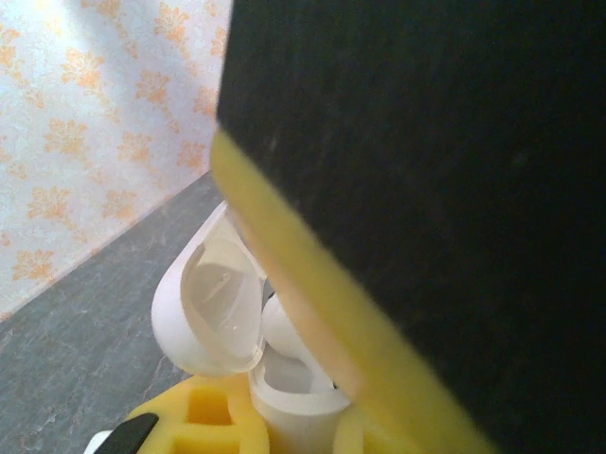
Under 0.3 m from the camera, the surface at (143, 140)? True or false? false
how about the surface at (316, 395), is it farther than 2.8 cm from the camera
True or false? true
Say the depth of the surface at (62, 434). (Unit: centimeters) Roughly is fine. I'd say 37 cm.
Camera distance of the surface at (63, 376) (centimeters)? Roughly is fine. About 42 cm from the camera.
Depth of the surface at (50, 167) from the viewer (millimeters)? I'd estimate 505 mm.
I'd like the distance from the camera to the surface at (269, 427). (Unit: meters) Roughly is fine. Somewhere near 0.06 m.
